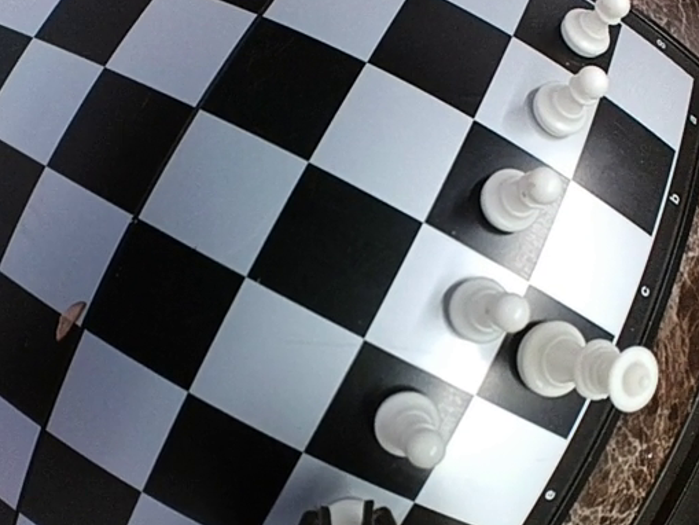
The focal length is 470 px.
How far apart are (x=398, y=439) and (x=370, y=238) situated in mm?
47

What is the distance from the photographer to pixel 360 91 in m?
0.115

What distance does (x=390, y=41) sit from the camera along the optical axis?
0.117 m

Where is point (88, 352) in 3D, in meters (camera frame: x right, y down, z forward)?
(-0.066, 0.022, 0.105)

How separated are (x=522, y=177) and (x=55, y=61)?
0.426 feet

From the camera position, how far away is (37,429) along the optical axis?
0.336 ft

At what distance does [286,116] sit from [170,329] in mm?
59

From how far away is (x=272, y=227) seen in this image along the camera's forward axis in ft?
0.363

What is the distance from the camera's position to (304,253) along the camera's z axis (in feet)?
0.363

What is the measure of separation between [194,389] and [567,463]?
10.1 cm

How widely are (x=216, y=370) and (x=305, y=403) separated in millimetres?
23

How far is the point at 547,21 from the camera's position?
0.121 meters

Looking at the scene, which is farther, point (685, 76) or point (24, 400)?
point (685, 76)

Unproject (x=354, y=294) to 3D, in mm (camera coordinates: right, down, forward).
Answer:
(1, 8, 111)

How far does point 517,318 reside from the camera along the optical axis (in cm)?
9.0

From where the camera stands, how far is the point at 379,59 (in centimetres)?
11.6

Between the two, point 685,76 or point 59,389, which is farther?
point 685,76

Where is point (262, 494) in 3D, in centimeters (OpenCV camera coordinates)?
(-2.1, 5.7, 10.6)

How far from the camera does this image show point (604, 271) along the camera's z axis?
0.381 ft

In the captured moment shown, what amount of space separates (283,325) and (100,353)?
0.048 metres
